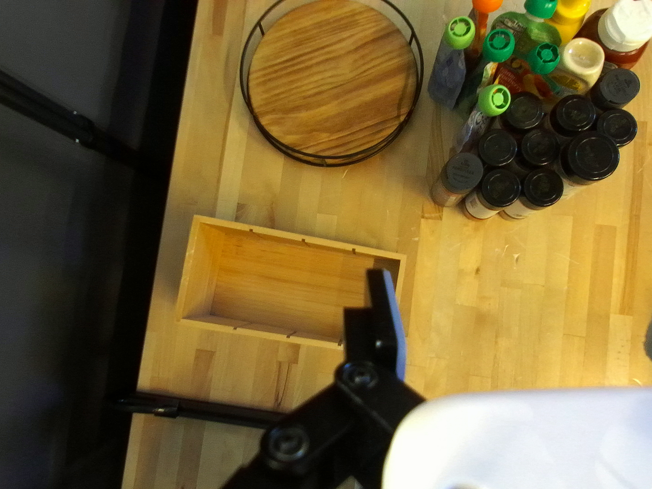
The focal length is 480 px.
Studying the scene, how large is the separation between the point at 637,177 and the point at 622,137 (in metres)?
0.133

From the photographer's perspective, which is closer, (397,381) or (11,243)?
(397,381)

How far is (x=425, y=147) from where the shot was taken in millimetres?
651

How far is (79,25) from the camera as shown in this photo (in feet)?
2.302

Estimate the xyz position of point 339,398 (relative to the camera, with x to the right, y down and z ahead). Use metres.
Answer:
(0.003, 0.034, 0.104)

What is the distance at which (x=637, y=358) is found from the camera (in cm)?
60.3

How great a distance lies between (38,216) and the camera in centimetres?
64.0

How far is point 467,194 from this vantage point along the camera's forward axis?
22.43 inches

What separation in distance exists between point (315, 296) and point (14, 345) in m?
0.395

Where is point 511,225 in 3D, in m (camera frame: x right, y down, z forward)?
(0.246, -0.025, 0.632)

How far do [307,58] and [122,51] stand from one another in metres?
0.361

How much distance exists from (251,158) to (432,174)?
0.821ft

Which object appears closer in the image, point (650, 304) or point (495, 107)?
point (495, 107)

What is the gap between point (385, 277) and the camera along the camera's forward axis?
0.451 feet

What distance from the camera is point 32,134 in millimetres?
624

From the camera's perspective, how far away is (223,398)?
633 millimetres

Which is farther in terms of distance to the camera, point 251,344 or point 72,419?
point 72,419
